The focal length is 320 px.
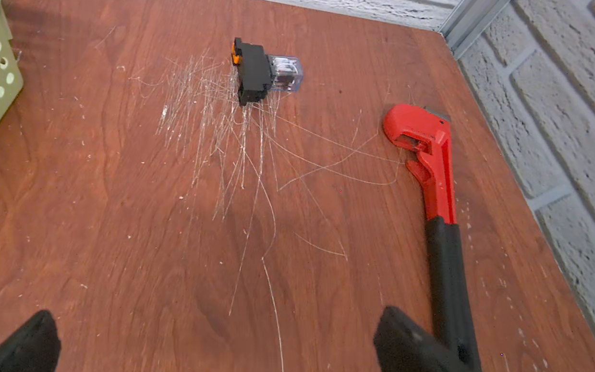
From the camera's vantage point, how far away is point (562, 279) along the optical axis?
13.25 inches

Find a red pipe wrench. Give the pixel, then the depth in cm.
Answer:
[432, 170], 32.0 cm

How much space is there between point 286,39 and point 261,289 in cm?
26.9

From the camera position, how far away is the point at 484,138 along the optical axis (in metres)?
0.40

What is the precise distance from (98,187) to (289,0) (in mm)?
371

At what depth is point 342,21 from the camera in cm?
42.7

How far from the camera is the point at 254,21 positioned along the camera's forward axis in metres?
0.37

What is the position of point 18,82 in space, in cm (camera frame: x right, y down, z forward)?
(-23.0, -7.8, 21.7)

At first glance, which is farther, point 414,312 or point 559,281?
point 559,281

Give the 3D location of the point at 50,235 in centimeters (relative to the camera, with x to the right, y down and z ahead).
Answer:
(-16.9, 3.3, 19.5)

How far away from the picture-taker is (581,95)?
392mm

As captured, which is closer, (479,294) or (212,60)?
(479,294)

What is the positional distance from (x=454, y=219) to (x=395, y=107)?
0.348 ft

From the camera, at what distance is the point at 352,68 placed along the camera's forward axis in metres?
0.38

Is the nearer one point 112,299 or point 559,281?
point 112,299

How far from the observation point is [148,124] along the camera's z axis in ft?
0.84

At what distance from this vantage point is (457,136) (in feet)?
1.26

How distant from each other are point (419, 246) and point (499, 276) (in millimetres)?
66
